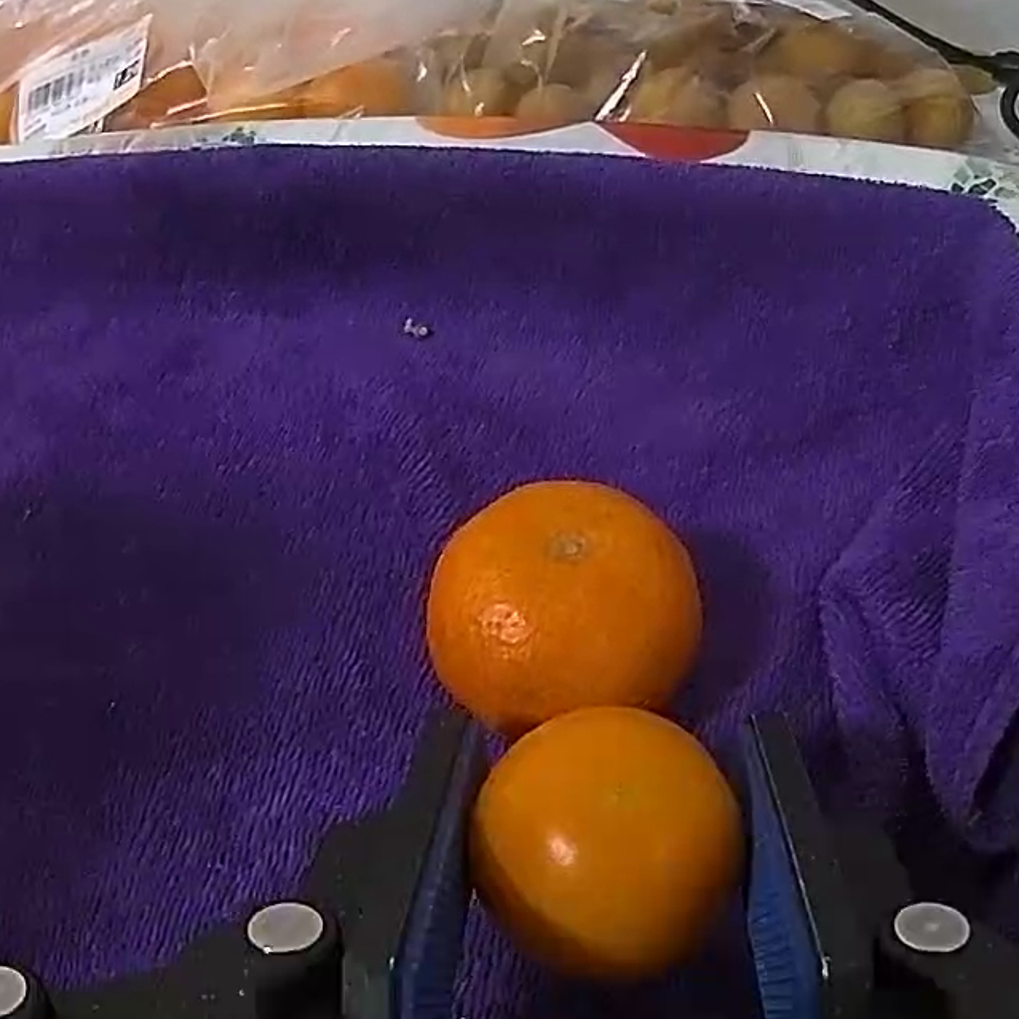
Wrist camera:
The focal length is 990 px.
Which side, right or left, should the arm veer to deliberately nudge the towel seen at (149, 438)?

left

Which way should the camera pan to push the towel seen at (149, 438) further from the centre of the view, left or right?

right

